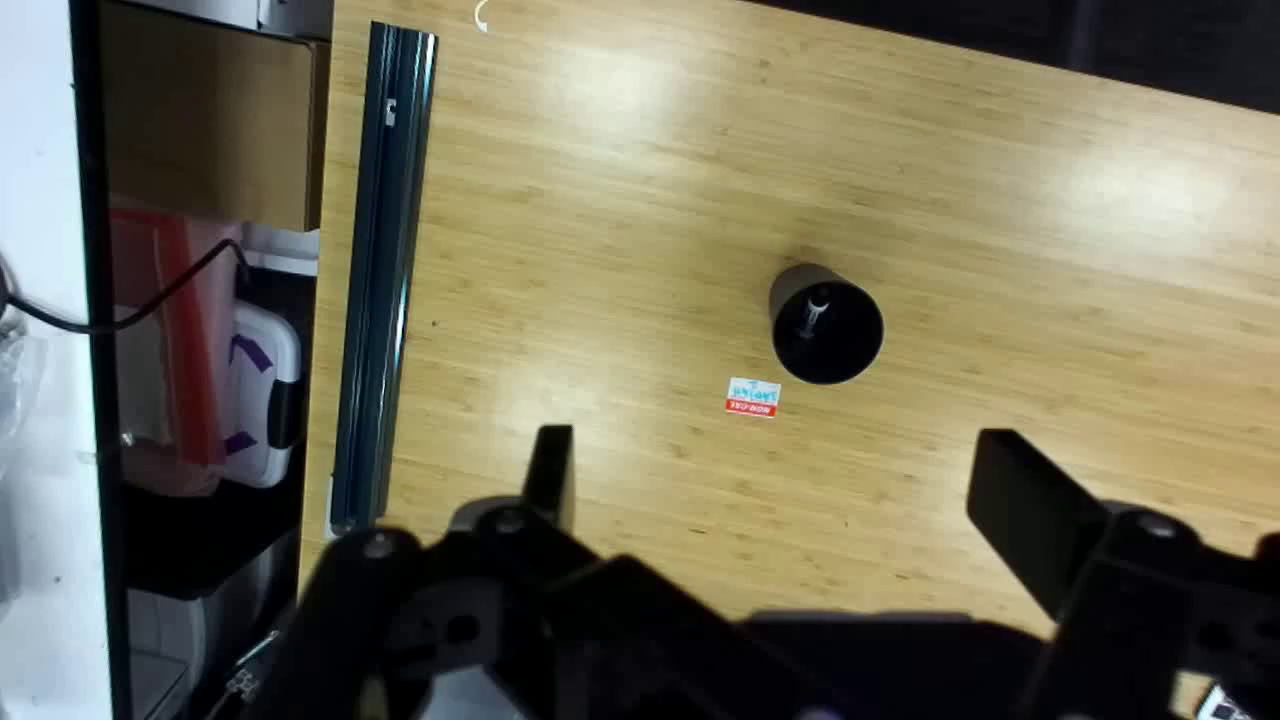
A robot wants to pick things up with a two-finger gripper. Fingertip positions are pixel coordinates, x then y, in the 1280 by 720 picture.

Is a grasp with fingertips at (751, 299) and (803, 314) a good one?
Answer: Yes

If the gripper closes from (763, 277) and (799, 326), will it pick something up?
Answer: Yes

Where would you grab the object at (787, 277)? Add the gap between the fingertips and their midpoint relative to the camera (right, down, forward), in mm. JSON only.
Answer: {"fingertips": [[779, 263], [802, 313]], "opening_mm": 50, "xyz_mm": [131, -65, 634]}

